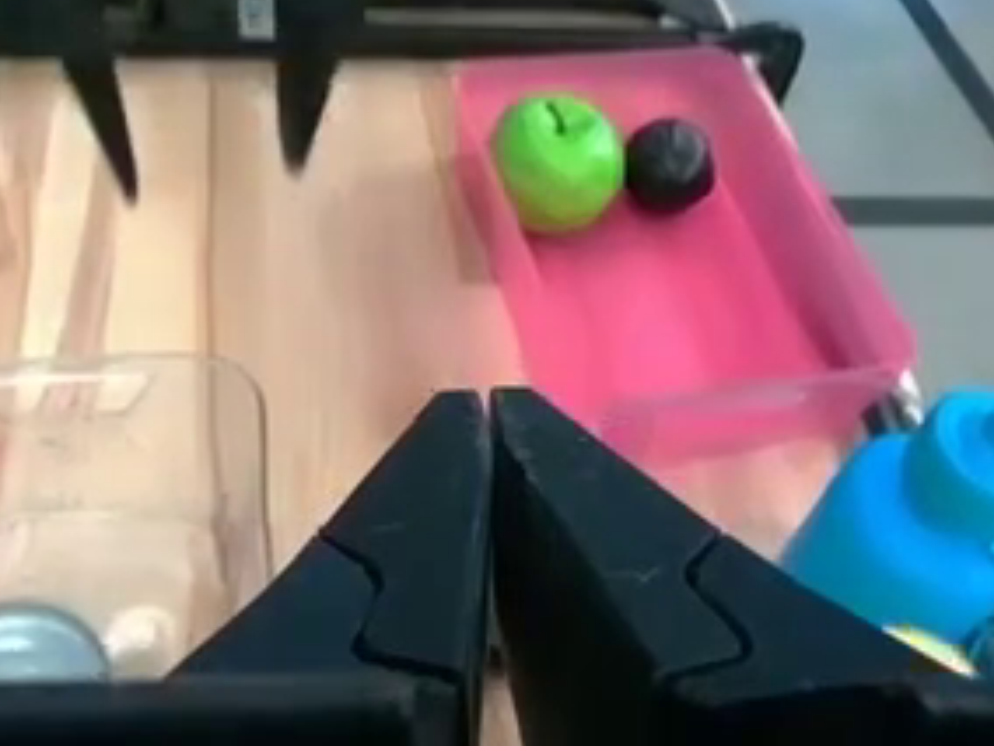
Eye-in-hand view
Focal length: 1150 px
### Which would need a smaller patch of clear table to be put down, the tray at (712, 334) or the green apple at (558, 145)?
the green apple

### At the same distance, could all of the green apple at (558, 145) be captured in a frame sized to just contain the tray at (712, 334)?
yes

